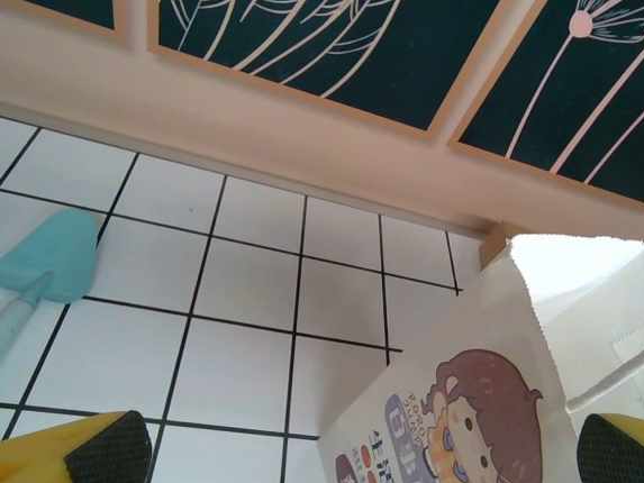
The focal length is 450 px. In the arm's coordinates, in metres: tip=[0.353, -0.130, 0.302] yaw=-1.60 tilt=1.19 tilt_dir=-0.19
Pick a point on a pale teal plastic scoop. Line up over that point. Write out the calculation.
Pale teal plastic scoop: pixel (51, 264)
Spot straight below the gripper: below the picture
Offset right in the picture ≈ -0.179 m
Offset up in the picture ≈ 0.216 m
Picture right, in the arm's axes = (cos(yaw), sin(yaw)) = (cos(-1.60), sin(-1.60)) = (-0.029, -1.000)
Picture up, in the arm's axes = (-sin(yaw), cos(yaw)) = (1.000, -0.029)
Move = offset right * picture right + offset up * picture up = -0.179 * (-0.029, -1.000) + 0.216 * (1.000, -0.029) = (0.221, 0.173) m
Target = tip + move = (0.353, -0.130) + (0.221, 0.173) = (0.574, 0.043) m
Length of the move = sqrt(0.221^2 + 0.173^2) = 0.281 m
Already lined up (within 0.02 m)? 0.281 >= 0.02, so no
